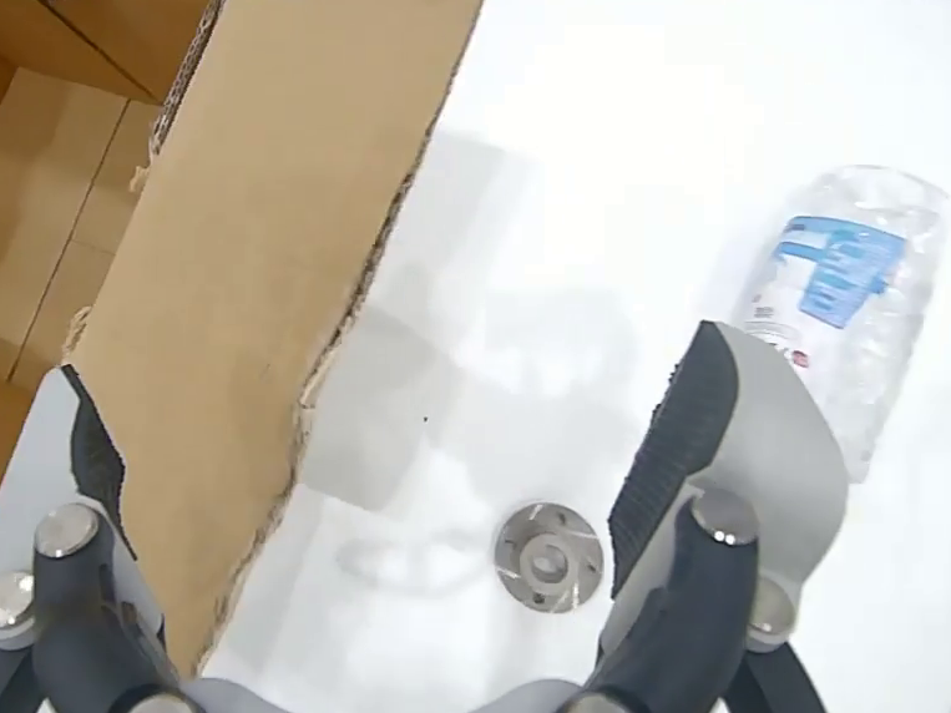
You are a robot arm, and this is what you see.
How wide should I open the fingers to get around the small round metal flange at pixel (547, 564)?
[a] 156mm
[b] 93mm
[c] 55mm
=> c
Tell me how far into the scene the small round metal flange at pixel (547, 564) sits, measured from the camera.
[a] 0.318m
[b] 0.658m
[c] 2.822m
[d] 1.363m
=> a
